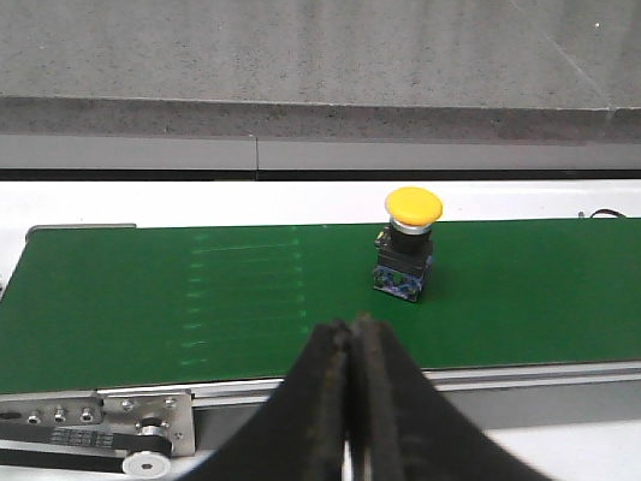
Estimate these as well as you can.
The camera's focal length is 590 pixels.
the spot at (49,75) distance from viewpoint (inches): 23.3
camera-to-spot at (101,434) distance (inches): 13.7
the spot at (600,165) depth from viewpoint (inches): 26.2
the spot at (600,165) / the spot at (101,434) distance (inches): 22.9
